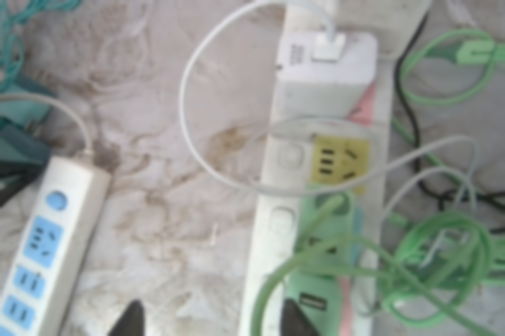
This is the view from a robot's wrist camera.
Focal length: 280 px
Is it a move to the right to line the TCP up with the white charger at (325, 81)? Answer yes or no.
yes

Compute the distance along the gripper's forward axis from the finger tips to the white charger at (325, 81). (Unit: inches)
3.4 inches

